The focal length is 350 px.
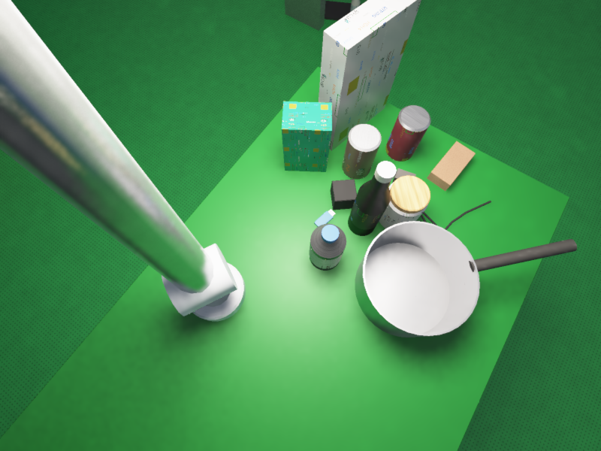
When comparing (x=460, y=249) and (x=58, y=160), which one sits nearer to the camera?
(x=58, y=160)

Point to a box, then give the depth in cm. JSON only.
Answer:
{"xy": [451, 165], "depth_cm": 77.0}

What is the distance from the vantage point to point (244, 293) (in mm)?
683

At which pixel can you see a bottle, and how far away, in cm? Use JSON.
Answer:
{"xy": [372, 201], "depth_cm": 59.8}

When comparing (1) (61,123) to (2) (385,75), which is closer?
(1) (61,123)

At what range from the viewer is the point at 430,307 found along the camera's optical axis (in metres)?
0.686

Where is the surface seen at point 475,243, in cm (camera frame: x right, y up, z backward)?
(37.4, -3.8, -73.8)

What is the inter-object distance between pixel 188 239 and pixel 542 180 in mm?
2033

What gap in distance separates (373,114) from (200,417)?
2.435 feet

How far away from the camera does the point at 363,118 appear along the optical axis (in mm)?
811

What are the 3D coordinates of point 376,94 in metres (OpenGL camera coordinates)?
(0.165, 0.287, -0.758)

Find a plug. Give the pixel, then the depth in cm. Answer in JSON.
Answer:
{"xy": [324, 218], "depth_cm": 74.9}

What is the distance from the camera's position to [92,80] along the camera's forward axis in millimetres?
2087

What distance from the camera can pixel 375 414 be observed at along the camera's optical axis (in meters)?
0.623

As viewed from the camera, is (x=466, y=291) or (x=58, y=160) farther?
(x=466, y=291)

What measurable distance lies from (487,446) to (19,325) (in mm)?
2113

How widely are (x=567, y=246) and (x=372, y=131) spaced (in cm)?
39.5

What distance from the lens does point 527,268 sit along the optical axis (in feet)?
2.358

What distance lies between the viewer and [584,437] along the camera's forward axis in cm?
143.3

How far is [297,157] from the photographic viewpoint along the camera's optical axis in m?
0.743
